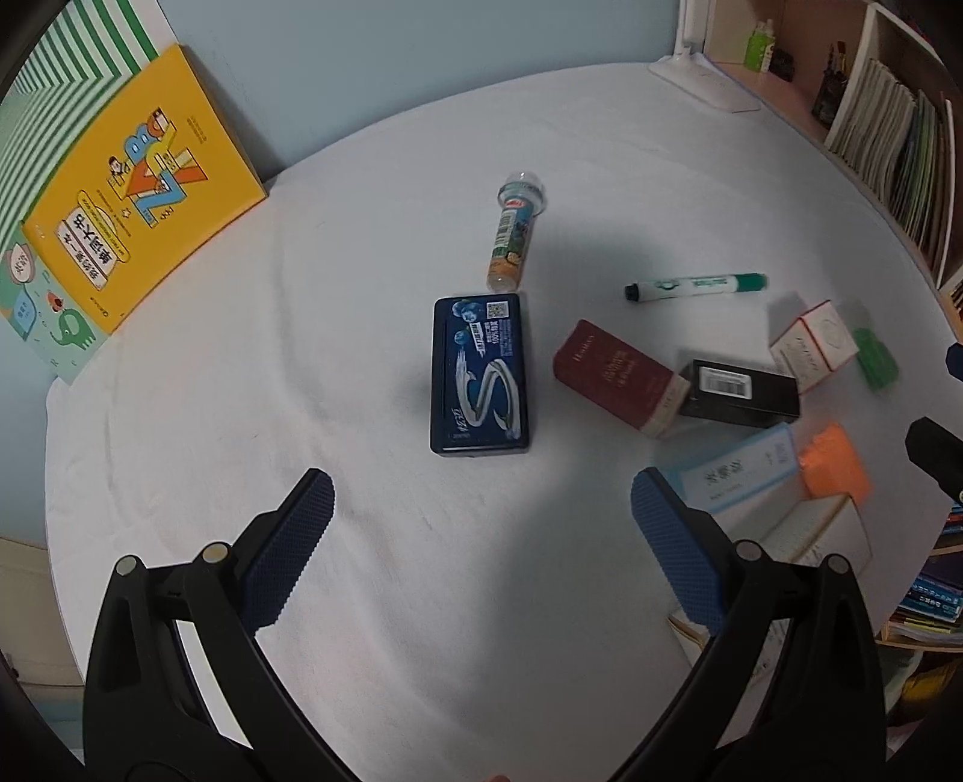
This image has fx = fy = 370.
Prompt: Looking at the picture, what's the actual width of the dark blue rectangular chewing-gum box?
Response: approx. 1.9 inches

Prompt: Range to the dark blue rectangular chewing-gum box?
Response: approx. 7.2 inches

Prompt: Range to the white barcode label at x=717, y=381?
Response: approx. 6.4 inches

